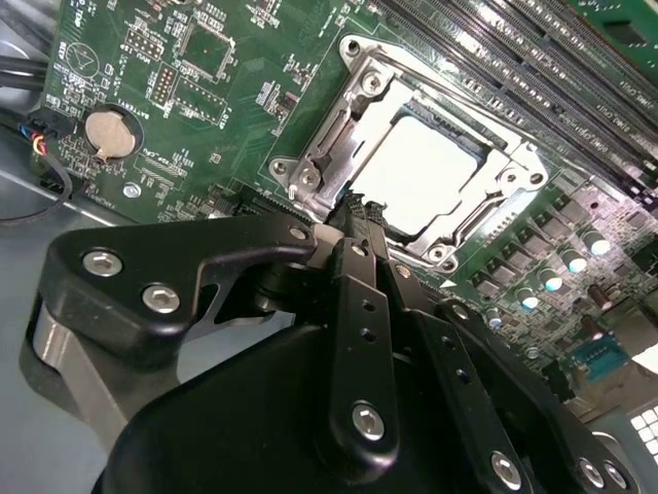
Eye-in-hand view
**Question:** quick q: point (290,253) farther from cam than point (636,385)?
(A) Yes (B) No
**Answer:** (B)

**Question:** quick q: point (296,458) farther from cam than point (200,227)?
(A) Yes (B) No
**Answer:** (B)

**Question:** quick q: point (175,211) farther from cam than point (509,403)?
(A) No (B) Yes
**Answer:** (B)

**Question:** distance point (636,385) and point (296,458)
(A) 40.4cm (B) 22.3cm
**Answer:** (B)

